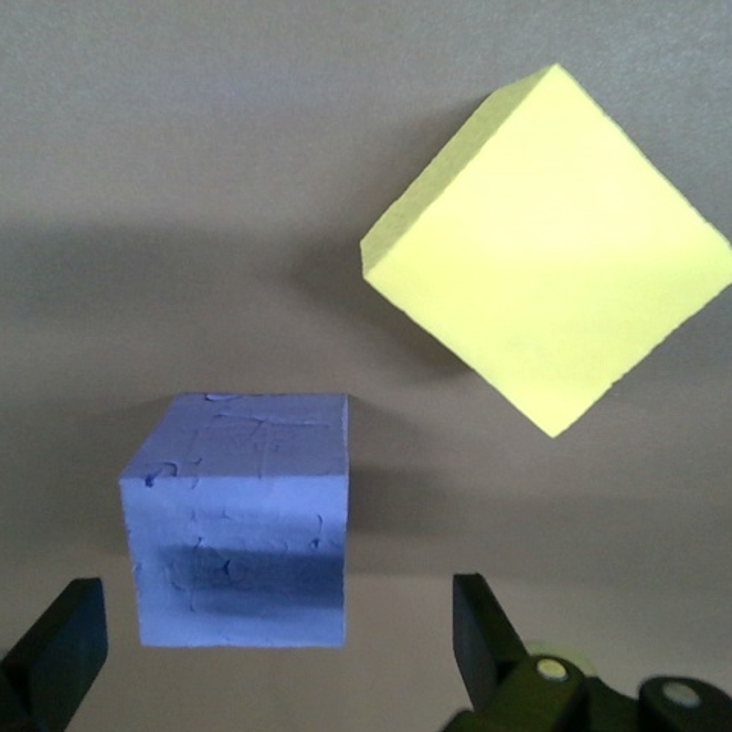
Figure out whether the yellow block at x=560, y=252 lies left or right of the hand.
The answer is right.

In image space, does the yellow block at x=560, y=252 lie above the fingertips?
Yes.

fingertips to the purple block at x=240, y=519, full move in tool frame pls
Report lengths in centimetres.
1.0 cm to the left, 2.2 cm up and 0.9 cm back.

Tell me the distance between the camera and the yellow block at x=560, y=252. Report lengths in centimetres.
The depth is 13.0 cm.

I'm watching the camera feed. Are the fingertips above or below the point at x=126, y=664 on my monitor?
The fingertips appear above the point at x=126, y=664 in the camera image.

